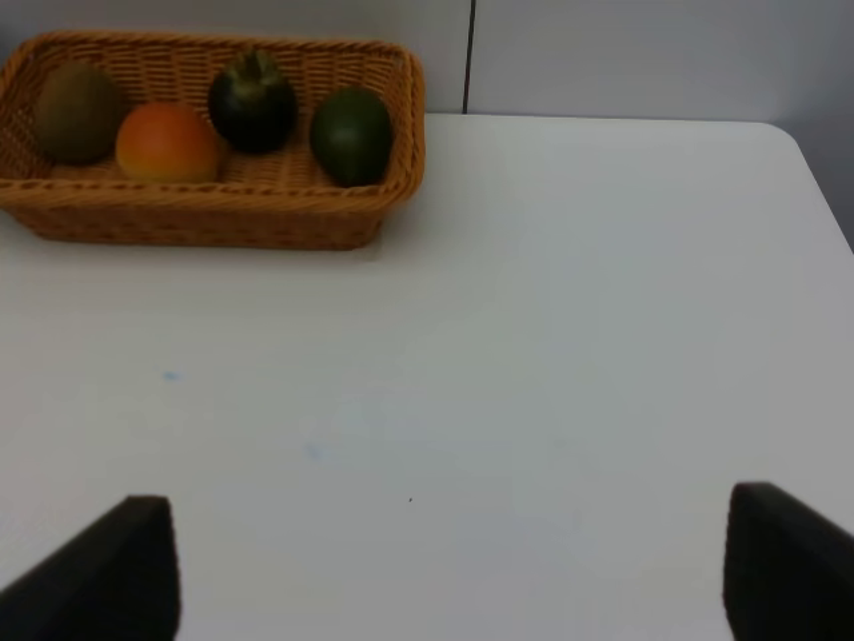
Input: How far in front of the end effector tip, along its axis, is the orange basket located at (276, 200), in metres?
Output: about 0.377 m
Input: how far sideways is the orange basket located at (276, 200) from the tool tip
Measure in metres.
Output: left 0.092 m
